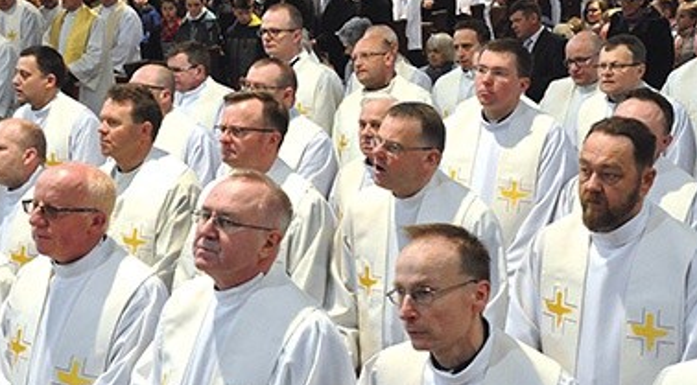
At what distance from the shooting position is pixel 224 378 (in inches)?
165

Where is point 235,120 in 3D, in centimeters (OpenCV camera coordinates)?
(-49, -31, 606)

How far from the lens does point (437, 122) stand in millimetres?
5327

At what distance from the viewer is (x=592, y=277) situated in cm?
458

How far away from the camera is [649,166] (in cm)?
445

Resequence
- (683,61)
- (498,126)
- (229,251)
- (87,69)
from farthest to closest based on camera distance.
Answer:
(87,69), (683,61), (498,126), (229,251)

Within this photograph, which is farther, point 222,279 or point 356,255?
point 356,255

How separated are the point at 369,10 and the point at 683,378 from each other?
41.0ft

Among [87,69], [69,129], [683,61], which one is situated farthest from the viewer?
[87,69]

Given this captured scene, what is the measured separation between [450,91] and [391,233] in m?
3.98

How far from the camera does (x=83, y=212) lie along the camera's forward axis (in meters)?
4.67

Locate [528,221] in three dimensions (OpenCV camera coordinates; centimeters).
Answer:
(88, 14, 674)

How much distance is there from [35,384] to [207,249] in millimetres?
937

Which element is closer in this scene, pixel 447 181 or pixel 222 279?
pixel 222 279

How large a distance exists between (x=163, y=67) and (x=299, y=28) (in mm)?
1300

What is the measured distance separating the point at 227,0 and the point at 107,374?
12206 mm

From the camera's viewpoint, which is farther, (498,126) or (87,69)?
(87,69)

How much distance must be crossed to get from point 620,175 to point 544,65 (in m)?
6.25

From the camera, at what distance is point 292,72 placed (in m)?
7.66

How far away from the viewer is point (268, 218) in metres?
4.19

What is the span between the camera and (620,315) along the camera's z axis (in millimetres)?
4557

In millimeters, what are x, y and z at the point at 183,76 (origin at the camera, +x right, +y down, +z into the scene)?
(-1049, -739, 8938)

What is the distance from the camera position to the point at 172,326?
14.5ft
